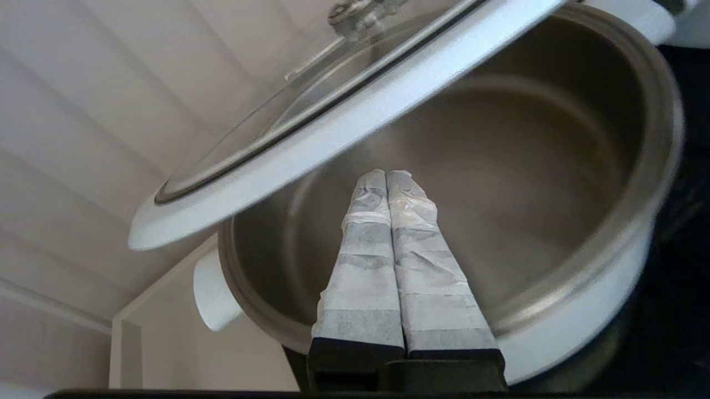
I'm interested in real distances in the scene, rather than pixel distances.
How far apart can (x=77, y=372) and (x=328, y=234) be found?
1.144 ft

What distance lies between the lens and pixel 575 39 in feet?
0.855

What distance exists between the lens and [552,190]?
282 mm

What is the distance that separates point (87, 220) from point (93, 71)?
16.8 centimetres

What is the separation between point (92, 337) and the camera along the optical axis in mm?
459

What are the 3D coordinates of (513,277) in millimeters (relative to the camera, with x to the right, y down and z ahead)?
(114, 52, 262)

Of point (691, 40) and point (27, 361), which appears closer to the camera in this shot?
point (691, 40)

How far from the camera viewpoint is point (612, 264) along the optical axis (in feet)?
0.528

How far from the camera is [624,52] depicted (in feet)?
0.725

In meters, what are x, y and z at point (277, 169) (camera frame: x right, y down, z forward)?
(-0.030, -0.014, 0.136)

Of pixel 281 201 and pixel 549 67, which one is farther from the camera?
pixel 281 201

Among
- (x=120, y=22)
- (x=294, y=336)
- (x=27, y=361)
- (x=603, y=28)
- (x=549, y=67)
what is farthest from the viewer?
(x=27, y=361)

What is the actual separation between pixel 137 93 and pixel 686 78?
1.732 feet

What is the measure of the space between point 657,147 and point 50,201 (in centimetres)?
52.1

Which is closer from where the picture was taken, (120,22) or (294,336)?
(294,336)

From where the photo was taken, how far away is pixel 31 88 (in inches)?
13.13

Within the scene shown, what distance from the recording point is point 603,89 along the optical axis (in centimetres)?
25.4

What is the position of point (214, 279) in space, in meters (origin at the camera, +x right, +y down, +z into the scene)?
(-0.111, 0.058, 0.284)

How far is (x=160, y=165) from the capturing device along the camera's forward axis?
1.370 feet

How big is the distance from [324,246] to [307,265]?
0.083ft

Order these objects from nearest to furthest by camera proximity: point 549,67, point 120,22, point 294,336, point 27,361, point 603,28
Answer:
1. point 294,336
2. point 603,28
3. point 549,67
4. point 120,22
5. point 27,361

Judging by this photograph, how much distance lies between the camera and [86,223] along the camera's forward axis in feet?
1.348

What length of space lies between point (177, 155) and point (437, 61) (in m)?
0.380
